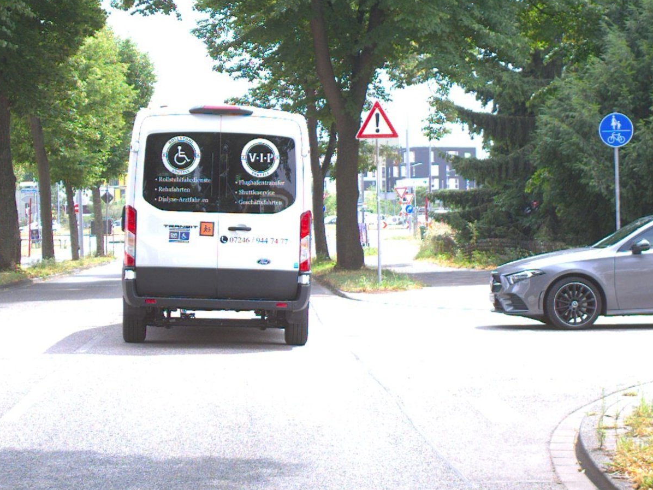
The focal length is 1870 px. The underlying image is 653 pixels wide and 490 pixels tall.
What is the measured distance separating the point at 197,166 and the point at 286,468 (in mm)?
8328

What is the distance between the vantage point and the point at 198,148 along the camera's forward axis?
61.8ft

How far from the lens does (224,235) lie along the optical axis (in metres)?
18.8

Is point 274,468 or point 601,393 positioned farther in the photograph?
point 601,393

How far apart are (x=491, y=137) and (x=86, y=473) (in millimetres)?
60622

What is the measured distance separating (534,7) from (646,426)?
1316 inches

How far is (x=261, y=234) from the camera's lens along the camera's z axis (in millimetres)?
18800

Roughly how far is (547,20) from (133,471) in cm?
3666

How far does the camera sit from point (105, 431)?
485 inches

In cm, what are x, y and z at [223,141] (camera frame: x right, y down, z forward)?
(-104, -104, 1885)

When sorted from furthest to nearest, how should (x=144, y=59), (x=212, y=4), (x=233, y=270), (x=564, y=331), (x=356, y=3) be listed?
(x=144, y=59)
(x=212, y=4)
(x=356, y=3)
(x=564, y=331)
(x=233, y=270)

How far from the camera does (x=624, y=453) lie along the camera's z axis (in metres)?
10.9

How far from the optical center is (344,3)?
145 feet

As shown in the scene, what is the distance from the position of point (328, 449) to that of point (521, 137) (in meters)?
57.9

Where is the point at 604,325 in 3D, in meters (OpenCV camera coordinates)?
(3.37, 0.98, 22.91)

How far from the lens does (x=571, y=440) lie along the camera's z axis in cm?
1204

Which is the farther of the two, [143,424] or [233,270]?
[233,270]

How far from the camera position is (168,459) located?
36.3 feet

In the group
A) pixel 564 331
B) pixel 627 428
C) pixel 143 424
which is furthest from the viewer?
pixel 564 331

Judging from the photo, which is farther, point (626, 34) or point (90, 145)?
point (90, 145)

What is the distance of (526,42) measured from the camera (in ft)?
136

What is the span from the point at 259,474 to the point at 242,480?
0.50 feet

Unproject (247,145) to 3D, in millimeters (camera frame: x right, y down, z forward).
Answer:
(-794, -998, 18833)
